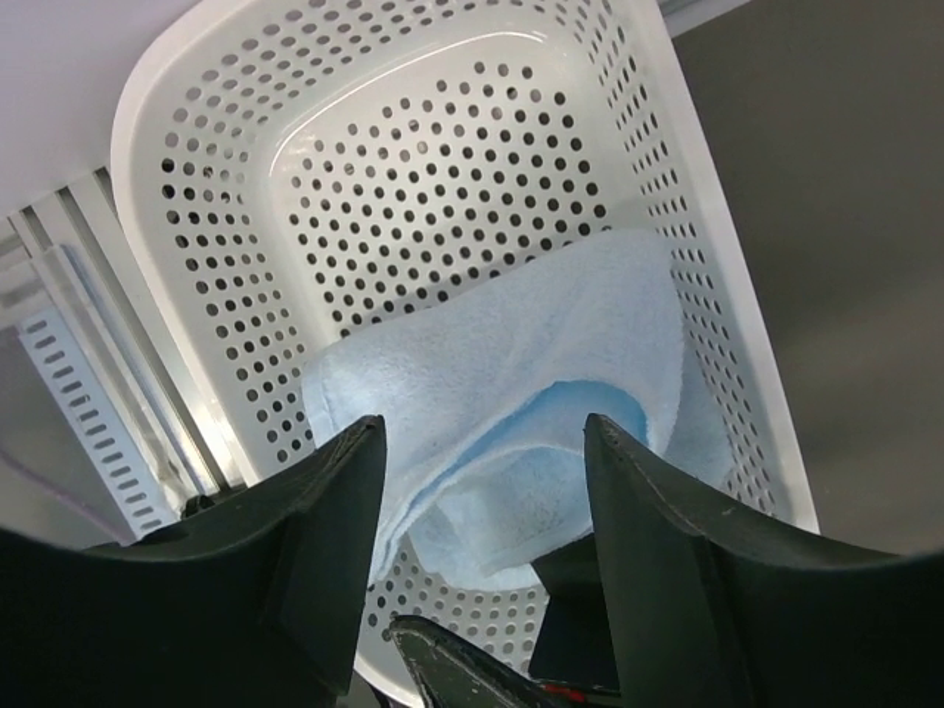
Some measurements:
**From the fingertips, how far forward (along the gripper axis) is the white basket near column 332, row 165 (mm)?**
201 millimetres

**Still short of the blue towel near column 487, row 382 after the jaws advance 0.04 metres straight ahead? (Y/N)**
Y

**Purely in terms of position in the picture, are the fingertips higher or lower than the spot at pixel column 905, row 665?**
higher

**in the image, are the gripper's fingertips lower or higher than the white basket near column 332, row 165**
lower

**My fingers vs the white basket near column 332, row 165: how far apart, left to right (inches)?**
left: 3.3 inches

